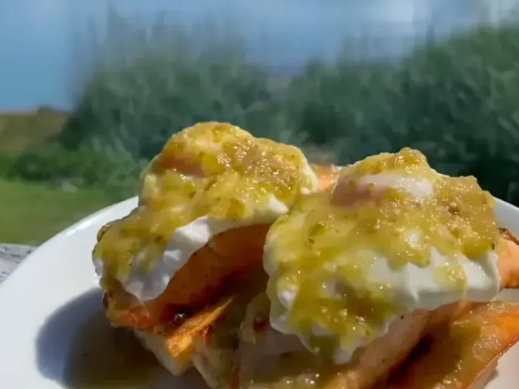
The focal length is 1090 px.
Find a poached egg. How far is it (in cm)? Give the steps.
Pixel: (378, 252)
Edge pixels: (270, 300), (492, 200)
Size in pixels = sqrt((492 - 270)^2 + (300 - 200)^2) = 243 px
True size ≈ 7.5 cm
Distance from the camera = focal length * true size / size in pixels = 1090 * 7.5 / 243 = 33.6 cm
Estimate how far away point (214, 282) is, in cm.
39.4
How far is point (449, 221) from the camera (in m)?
0.348
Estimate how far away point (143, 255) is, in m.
0.371
